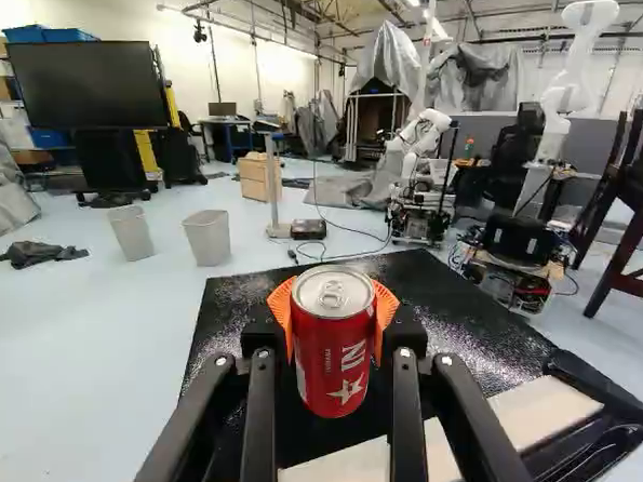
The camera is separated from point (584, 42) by 1.21 m.
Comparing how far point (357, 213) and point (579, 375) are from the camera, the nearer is point (579, 375).
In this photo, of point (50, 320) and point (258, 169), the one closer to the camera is point (50, 320).
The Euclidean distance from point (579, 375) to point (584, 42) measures 1.83 m.
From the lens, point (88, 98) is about 3.04 m away.
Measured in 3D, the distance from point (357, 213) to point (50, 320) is 2.79 m.
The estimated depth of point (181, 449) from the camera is 0.09 m.
